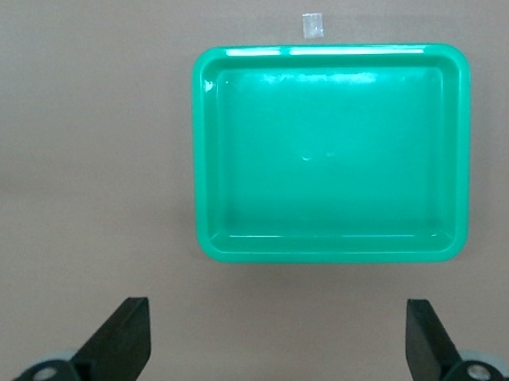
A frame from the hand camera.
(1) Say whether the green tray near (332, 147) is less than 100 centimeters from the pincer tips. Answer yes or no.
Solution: yes
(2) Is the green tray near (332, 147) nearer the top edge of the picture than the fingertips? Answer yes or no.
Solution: yes
